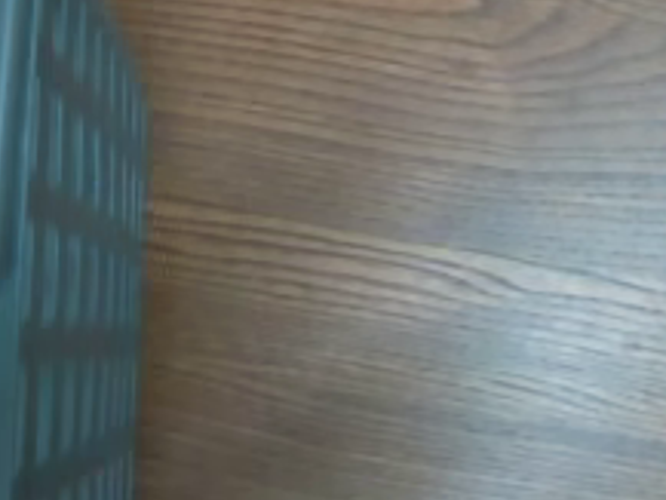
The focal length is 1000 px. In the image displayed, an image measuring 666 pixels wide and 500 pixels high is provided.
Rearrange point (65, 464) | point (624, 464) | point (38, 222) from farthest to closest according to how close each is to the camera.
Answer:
point (624, 464), point (65, 464), point (38, 222)

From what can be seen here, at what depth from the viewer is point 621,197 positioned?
0.451 meters

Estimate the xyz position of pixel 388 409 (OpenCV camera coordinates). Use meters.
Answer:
(0.026, 0.072, 0.451)

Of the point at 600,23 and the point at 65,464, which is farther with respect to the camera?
the point at 600,23

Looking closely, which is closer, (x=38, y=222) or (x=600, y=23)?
(x=38, y=222)

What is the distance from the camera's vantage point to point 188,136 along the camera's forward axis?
466 millimetres

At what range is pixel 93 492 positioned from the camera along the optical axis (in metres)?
0.345

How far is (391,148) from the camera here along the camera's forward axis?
1.507 feet

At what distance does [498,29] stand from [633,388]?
178 mm

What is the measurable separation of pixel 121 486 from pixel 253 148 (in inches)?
6.26

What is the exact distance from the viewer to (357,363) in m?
0.453

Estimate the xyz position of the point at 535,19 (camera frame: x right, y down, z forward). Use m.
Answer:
(0.096, -0.108, 0.460)

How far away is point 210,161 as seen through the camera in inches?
18.29

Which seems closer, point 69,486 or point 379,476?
point 69,486

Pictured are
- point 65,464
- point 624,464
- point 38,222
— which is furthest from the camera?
point 624,464

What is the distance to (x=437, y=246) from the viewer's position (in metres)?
0.455

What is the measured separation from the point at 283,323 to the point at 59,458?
0.181 metres

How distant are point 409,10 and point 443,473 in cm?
21.4

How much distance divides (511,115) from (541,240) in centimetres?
6.0

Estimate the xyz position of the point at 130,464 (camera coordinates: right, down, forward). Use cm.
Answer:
(-8.2, 8.9, 42.7)

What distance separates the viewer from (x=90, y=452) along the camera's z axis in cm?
33.6

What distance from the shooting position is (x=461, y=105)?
45.9 centimetres

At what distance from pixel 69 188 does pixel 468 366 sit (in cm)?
21.9
